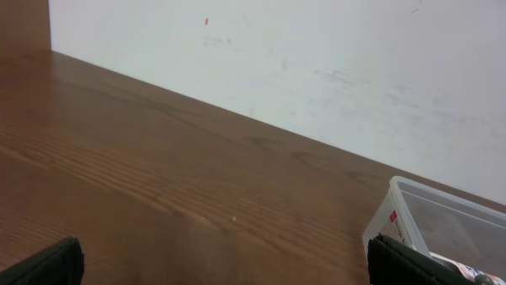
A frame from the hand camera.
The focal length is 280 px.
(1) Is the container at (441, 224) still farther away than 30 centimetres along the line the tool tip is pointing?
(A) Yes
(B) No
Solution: B
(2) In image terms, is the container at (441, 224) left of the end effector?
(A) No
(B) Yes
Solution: A
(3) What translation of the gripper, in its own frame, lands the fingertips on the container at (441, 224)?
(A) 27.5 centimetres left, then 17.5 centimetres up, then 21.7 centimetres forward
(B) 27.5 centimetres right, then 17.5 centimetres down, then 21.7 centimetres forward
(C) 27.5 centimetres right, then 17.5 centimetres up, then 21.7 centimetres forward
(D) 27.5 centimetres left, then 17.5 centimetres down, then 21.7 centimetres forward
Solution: B
